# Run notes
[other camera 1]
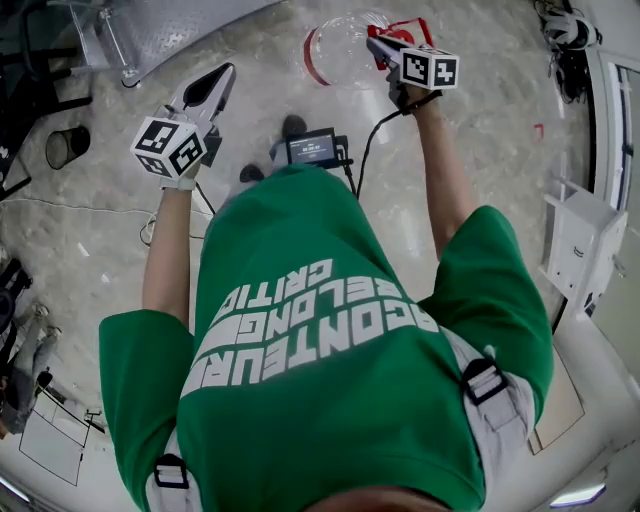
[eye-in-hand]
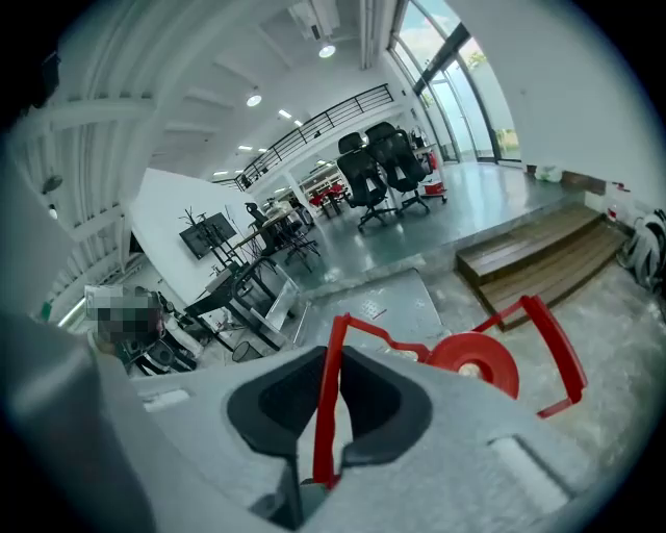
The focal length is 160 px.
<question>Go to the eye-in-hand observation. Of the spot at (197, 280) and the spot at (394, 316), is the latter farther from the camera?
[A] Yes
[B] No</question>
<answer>[B]</answer>
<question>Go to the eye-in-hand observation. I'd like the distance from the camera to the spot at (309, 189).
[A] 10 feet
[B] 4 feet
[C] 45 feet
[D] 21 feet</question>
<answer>[D]</answer>
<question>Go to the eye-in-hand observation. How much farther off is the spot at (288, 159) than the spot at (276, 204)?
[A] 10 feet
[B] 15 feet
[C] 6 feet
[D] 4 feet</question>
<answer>[C]</answer>
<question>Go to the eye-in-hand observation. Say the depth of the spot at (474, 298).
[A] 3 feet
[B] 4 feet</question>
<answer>[A]</answer>
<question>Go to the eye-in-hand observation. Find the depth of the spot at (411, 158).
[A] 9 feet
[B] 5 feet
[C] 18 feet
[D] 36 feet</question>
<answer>[B]</answer>
